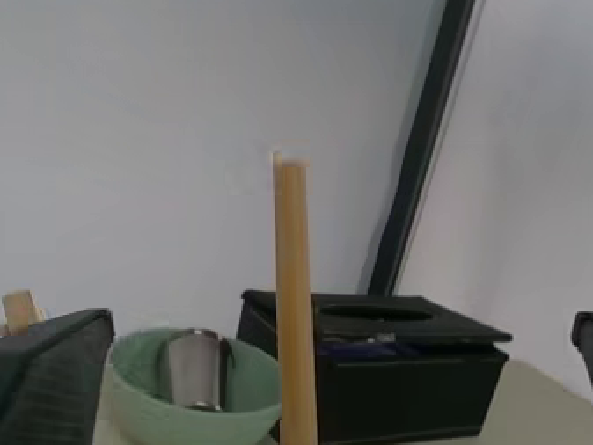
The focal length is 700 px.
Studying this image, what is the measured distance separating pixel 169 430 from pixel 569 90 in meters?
0.638

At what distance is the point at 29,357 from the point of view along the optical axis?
0.072 metres

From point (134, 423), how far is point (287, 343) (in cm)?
33.7

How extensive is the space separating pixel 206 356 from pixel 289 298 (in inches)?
15.12

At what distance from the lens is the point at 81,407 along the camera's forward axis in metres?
0.087

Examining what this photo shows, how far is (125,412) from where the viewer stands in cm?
43.4

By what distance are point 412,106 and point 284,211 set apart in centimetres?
78.4

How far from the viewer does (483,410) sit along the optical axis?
0.592 meters

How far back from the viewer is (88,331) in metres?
0.091

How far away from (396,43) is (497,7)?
0.131m

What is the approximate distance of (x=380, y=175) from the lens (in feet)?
2.977

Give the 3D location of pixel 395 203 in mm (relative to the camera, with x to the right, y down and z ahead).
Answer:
(129, -24, 925)

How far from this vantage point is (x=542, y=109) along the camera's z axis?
0.853m

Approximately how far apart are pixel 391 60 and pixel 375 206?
18.5 centimetres

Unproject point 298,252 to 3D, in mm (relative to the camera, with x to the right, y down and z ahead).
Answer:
(0, 6, 137)

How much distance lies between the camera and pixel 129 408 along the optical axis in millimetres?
431

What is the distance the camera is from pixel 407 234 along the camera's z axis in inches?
36.59

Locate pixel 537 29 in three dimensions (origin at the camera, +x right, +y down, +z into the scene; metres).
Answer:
(0.283, -0.227, 0.844)
